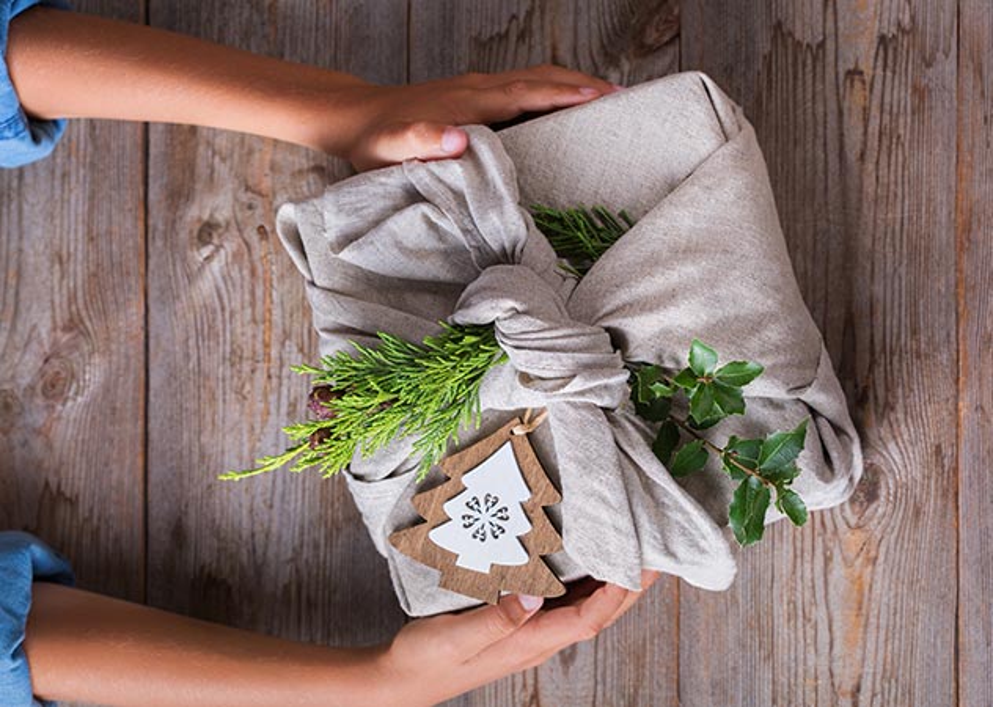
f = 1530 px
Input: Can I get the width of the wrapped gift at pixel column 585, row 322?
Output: About 29.2 centimeters.
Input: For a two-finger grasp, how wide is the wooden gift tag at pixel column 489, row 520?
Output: About 7.8 centimeters.
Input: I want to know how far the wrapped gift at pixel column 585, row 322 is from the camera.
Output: About 73.5 centimeters.
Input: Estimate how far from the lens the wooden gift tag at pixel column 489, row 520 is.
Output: About 76.9 centimeters.
